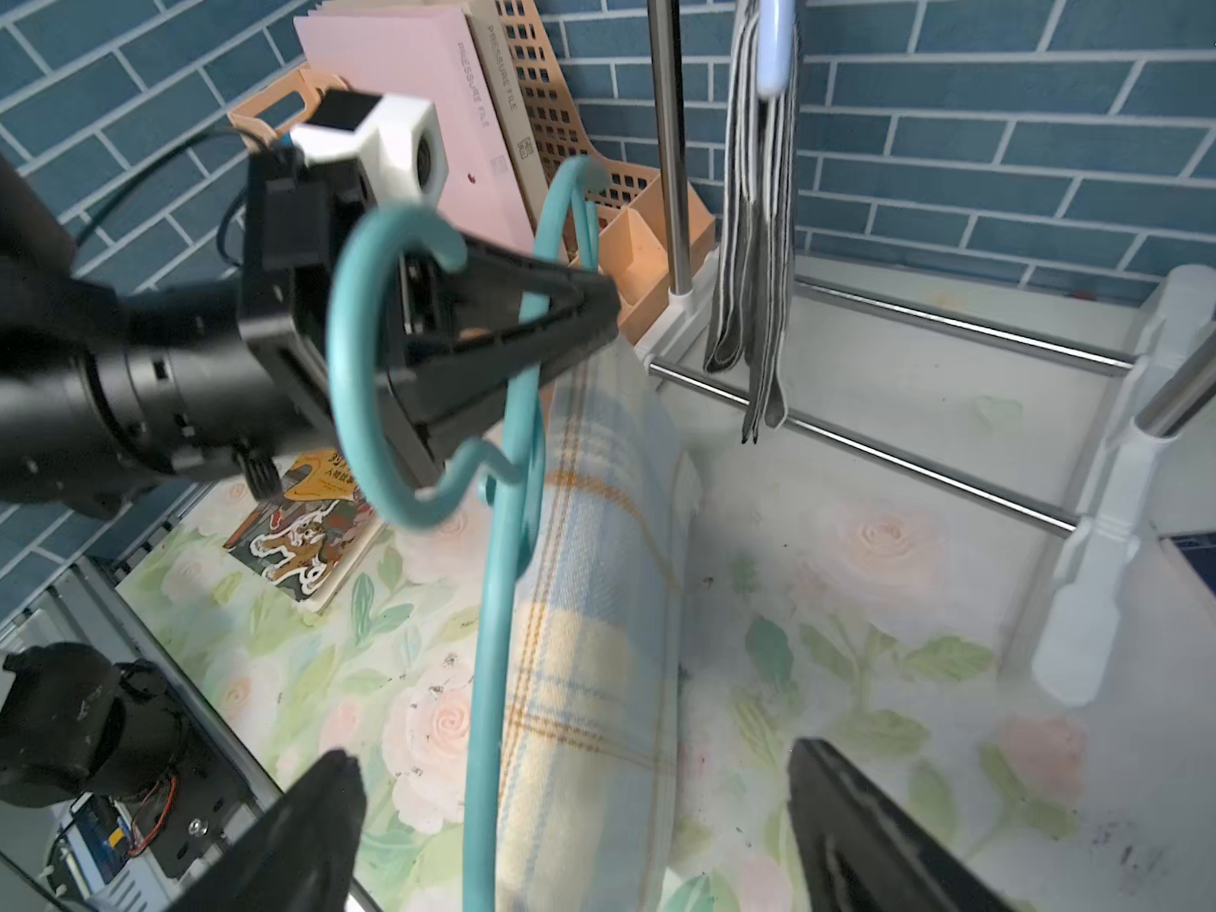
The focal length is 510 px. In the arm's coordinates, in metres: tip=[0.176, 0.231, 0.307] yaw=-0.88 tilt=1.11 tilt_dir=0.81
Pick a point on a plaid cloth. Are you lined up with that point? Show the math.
Plaid cloth: pixel (587, 777)
Spot straight below the gripper: (664, 841)
Offset right in the picture ~ -0.021 m
Offset up in the picture ~ 0.016 m
Picture right, in the arm's axes = (cos(yaw), sin(yaw)) = (cos(-0.88), sin(-0.88)) = (0.637, -0.771)
Picture up, in the arm's axes = (-sin(yaw), cos(yaw)) = (0.771, 0.637)
Move = offset right * picture right + offset up * picture up = -0.021 * (0.637, -0.771) + 0.016 * (0.771, 0.637) = (-0.001, 0.026) m
Target = tip + move = (0.176, 0.231) + (-0.001, 0.026) = (0.175, 0.257) m
Length of the move = sqrt((-0.001)**2 + 0.026**2) = 0.026 m
Lined up (within 0.02 m)? 0.026 >= 0.02, so no
